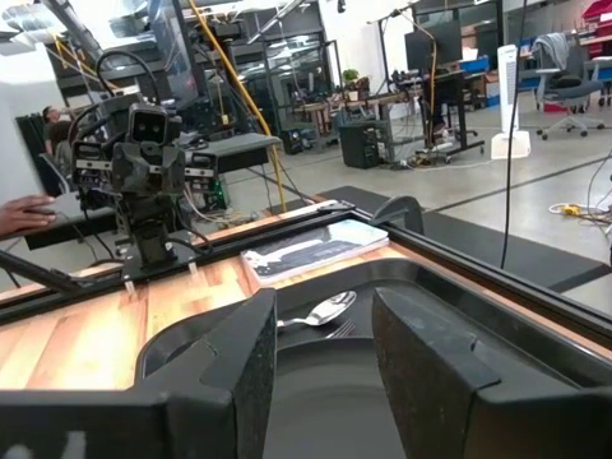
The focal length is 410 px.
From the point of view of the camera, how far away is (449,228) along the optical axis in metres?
2.789

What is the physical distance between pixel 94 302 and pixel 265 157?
751 millimetres

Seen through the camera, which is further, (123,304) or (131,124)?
(123,304)

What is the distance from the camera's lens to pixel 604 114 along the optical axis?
4.962 meters

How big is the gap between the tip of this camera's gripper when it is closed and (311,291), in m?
0.429

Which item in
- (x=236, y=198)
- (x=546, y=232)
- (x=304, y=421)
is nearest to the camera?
(x=304, y=421)

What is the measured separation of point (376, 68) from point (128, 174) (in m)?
5.062

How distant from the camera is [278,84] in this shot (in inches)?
197.75

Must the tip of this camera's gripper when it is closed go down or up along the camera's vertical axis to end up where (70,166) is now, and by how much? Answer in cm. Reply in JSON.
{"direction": "up", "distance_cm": 9.9}

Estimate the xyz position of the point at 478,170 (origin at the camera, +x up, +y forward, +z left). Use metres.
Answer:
(0.580, 4.078, -1.689)

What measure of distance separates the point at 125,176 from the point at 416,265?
38.6cm

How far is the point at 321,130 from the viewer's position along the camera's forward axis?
538.8cm

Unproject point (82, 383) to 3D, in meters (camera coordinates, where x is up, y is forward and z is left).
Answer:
(-0.171, 0.445, 0.249)

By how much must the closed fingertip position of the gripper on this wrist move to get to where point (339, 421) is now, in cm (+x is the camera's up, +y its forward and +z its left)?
(-13.7, 22.5, -2.0)

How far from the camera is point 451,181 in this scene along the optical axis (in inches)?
151.88

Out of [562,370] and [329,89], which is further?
[329,89]

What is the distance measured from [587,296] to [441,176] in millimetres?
2393

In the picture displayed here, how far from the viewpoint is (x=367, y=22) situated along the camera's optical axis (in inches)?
194.03

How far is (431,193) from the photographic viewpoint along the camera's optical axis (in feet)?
11.908

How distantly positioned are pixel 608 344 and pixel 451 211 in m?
2.919

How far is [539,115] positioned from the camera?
5.227 m

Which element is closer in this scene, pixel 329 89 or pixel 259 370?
pixel 259 370

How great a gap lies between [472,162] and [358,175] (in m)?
1.212

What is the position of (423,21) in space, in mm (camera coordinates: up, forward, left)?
(2324, 4616, -1311)

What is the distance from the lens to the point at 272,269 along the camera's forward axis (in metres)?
0.630

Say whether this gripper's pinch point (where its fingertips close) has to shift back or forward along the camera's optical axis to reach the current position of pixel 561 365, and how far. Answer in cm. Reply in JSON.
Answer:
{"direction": "forward", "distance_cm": 23.1}

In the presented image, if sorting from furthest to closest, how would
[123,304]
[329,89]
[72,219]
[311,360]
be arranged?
[329,89], [72,219], [123,304], [311,360]
